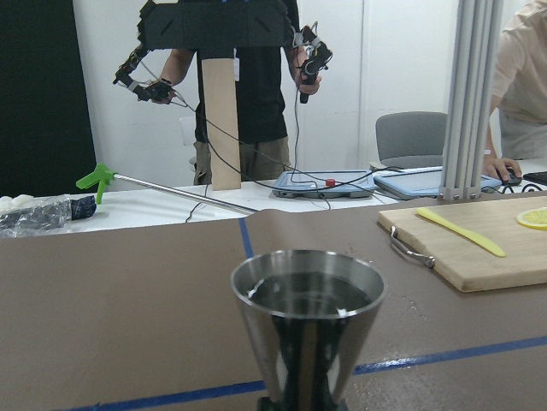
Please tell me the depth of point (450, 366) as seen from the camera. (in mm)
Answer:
~315 millimetres
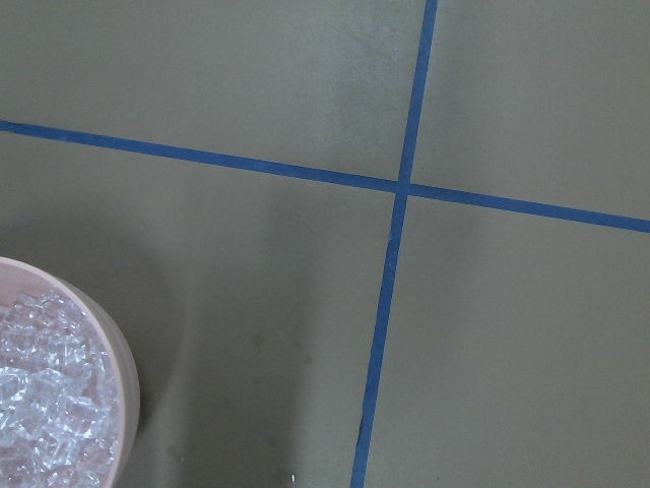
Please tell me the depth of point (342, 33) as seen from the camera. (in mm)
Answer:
~403 millimetres
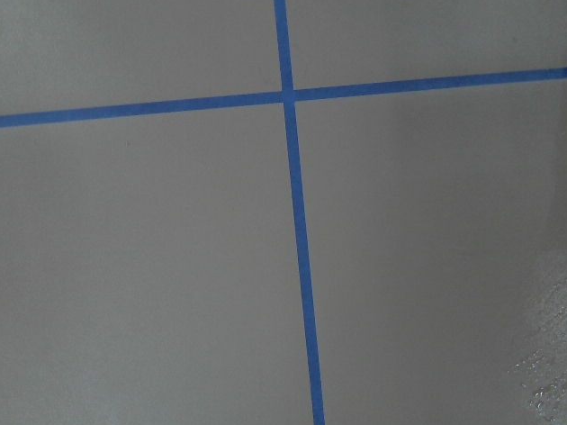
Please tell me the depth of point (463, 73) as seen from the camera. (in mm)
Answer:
~370 millimetres
